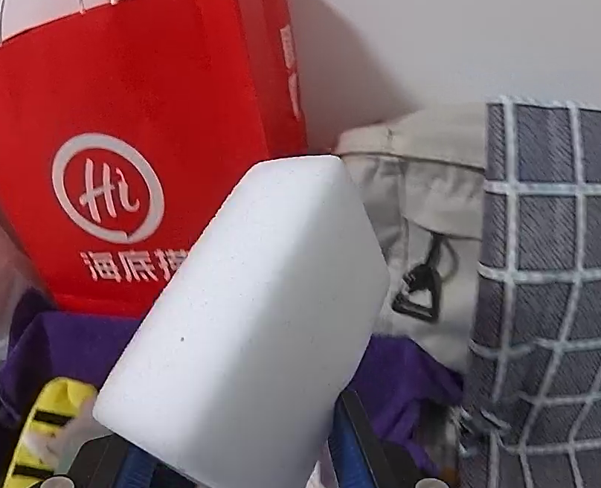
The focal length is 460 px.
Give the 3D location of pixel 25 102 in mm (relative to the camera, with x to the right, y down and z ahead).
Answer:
(-174, -97, 250)

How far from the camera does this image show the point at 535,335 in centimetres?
22.0

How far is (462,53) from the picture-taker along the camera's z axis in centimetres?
32.1

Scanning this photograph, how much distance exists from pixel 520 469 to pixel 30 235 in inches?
15.54

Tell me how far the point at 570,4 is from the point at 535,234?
0.221m

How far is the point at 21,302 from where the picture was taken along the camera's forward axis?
37.0 centimetres

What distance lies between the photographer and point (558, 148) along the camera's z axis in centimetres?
19.8

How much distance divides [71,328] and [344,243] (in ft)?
1.076

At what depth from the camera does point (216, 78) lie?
236mm

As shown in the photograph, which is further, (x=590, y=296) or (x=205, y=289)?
(x=590, y=296)

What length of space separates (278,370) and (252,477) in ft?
0.081

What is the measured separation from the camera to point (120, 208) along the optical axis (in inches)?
11.48

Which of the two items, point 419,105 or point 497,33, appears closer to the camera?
point 497,33

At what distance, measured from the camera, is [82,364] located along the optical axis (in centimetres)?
35.1

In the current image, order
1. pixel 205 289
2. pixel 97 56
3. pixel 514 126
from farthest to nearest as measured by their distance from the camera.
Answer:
pixel 97 56, pixel 514 126, pixel 205 289

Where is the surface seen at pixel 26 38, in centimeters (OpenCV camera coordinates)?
(-16.2, -13.2, 22.5)

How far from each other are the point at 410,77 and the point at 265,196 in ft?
0.882

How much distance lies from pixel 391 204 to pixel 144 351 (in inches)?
8.64

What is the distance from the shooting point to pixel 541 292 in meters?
0.211

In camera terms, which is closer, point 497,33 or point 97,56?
point 97,56

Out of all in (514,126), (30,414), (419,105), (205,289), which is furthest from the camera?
(419,105)

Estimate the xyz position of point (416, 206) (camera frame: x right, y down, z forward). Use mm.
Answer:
(72, -24, 276)

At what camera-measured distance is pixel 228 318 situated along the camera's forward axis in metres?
0.093
